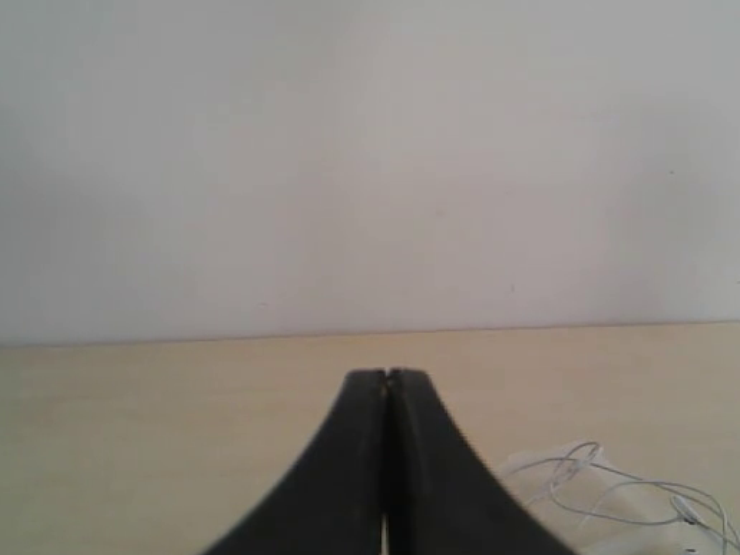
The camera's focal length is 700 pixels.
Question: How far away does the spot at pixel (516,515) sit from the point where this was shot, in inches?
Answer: 3.0

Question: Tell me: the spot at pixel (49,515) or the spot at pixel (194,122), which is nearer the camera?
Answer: spot at pixel (49,515)

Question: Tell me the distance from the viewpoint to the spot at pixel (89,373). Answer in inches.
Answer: 25.4

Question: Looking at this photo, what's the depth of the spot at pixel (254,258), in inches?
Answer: 27.2

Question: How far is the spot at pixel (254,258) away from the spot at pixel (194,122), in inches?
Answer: 5.6

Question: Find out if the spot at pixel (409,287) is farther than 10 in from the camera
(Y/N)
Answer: Y.

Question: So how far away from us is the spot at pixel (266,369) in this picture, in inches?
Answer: 25.7

